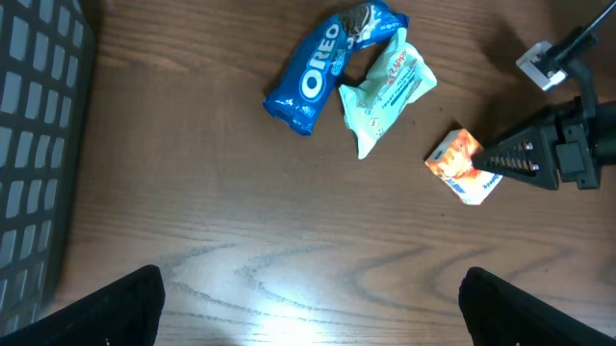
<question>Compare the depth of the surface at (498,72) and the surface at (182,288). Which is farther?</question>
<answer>the surface at (498,72)</answer>
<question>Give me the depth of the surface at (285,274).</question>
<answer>about 34.8 centimeters</answer>
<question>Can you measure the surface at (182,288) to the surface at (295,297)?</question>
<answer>about 12.3 centimeters</answer>
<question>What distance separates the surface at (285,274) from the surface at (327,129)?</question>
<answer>about 17.0 centimeters</answer>
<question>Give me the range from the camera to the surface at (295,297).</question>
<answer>about 35.0 centimeters</answer>
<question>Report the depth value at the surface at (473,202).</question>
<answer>about 36.6 centimeters</answer>
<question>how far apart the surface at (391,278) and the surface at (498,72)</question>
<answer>about 28.6 centimeters</answer>
